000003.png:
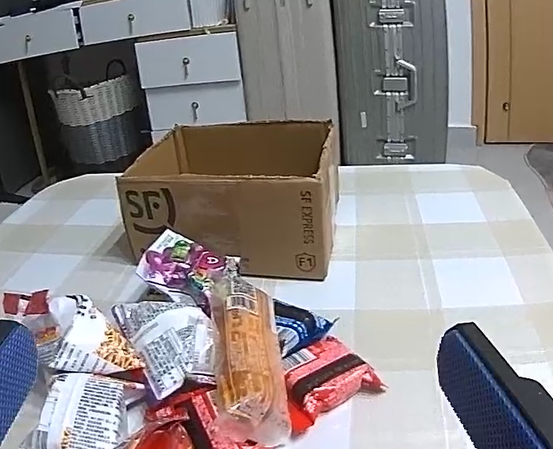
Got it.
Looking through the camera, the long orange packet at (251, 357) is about 0.31 m away.
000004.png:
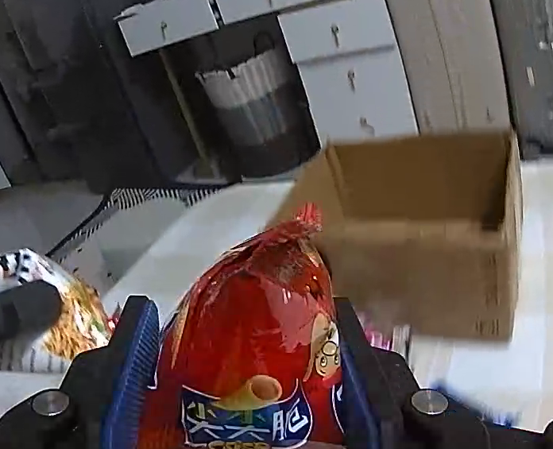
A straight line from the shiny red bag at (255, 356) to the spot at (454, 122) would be 1.70 m long.
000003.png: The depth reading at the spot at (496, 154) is 2.24 m.
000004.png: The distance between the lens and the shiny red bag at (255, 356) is 0.11 m.
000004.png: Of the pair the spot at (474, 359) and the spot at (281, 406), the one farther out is the spot at (474, 359).
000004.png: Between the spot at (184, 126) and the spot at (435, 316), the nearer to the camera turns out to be the spot at (435, 316).
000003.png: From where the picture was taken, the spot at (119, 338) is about 0.31 m away.
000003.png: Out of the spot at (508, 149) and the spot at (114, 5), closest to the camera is the spot at (114, 5).
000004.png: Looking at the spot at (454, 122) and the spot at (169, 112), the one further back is the spot at (169, 112).
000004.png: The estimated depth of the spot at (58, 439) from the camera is 0.07 m.
